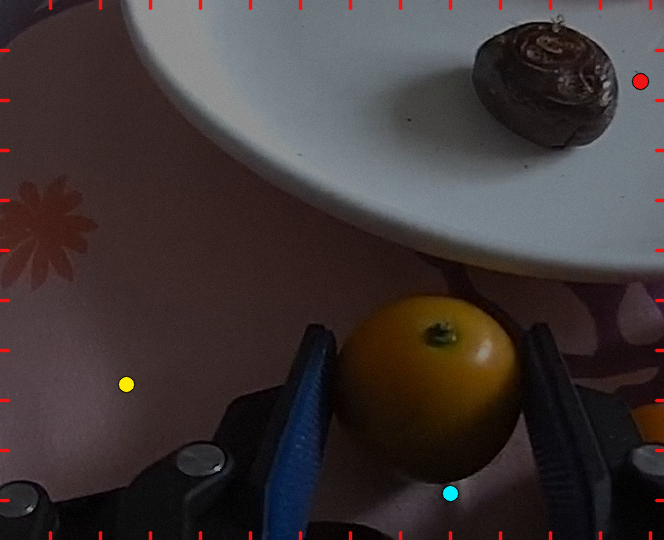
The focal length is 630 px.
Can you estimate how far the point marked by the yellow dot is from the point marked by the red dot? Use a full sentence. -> Between the point marked by the red dot and the point marked by the yellow dot, the distance is 18.1cm.
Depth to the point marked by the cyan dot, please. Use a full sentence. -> The range from the camera to the point marked by the cyan dot is 12.6cm.
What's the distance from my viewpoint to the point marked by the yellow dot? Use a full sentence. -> The point marked by the yellow dot lies at roughly 13.6cm from the camera.
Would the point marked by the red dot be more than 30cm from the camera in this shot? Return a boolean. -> False
